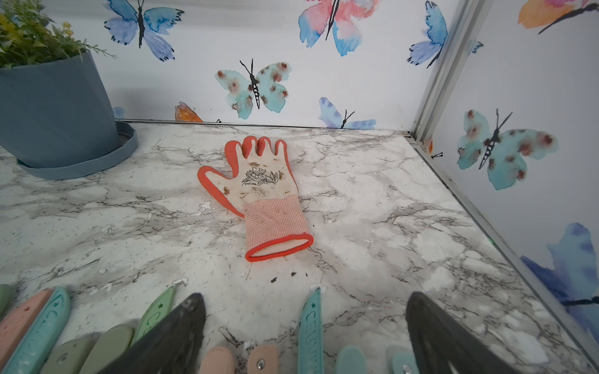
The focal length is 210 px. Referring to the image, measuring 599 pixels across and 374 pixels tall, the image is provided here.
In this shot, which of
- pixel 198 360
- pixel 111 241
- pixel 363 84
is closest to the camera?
pixel 198 360

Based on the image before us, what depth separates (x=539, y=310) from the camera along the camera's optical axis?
0.19m

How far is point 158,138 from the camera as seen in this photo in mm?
371

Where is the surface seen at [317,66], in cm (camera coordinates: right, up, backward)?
(3.2, 21.5, -40.5)

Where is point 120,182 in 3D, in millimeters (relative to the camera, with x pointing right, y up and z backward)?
(-244, 4, -283)

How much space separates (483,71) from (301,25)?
0.31 m

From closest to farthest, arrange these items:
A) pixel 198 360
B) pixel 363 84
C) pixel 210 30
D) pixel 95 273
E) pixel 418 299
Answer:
1. pixel 418 299
2. pixel 198 360
3. pixel 95 273
4. pixel 210 30
5. pixel 363 84

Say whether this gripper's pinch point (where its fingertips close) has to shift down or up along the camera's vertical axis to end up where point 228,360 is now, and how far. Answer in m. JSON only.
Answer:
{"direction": "down", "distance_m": 0.062}

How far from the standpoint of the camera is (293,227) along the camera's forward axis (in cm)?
22.5

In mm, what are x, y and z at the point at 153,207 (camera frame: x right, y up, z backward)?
(-180, -25, -257)

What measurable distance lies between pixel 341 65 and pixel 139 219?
402 millimetres

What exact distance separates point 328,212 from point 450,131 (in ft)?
1.06

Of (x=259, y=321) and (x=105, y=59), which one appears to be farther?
(x=105, y=59)

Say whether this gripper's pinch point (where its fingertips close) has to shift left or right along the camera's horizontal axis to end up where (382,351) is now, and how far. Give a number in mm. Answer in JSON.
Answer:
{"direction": "right", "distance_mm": 63}

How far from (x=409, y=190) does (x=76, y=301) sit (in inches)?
15.15

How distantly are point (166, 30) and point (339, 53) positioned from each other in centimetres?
31.1

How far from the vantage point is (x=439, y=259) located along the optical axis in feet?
0.75

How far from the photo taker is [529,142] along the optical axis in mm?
281

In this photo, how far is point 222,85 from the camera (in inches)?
16.77

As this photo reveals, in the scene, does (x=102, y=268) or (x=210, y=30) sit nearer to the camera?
(x=102, y=268)

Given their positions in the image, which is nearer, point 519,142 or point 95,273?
point 95,273

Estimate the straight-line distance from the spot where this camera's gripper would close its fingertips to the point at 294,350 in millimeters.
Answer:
95

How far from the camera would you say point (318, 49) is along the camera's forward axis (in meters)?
0.39

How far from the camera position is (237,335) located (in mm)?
166

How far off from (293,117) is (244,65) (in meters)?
0.13

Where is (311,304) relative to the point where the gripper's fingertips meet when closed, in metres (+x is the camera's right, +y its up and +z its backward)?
(0.009, -0.046, -0.088)

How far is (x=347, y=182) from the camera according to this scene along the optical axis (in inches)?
12.40
